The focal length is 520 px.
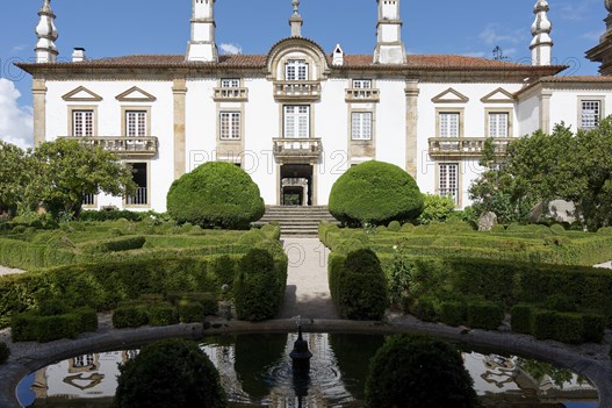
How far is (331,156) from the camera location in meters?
27.4

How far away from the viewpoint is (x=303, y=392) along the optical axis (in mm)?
5923

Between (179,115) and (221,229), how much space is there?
931 cm

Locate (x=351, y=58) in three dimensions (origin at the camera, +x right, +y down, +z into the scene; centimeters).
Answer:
(257, -823, 2957)

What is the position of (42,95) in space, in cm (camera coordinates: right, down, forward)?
(-1345, -552, 2659)

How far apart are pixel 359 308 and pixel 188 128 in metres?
20.4

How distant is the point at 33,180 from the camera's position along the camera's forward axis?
748 inches

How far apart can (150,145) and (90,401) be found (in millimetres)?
22316

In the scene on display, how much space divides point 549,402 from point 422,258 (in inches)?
203

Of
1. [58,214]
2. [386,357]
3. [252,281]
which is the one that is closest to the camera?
[386,357]

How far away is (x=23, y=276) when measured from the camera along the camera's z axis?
29.7 feet

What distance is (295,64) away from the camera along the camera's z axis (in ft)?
89.3

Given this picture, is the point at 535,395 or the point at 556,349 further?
the point at 556,349

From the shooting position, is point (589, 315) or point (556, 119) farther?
point (556, 119)

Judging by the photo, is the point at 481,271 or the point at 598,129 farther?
the point at 598,129

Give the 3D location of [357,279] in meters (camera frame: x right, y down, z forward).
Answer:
(0.86, 1.27, 8.88)

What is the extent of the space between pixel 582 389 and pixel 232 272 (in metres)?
6.78

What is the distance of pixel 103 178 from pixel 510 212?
675 inches

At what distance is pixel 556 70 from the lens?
27656 mm

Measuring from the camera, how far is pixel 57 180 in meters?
21.4

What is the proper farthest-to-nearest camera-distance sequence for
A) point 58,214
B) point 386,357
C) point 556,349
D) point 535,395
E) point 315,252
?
point 58,214
point 315,252
point 556,349
point 535,395
point 386,357

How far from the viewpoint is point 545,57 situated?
92.1 ft

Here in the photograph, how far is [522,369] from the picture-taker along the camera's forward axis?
6.78 m
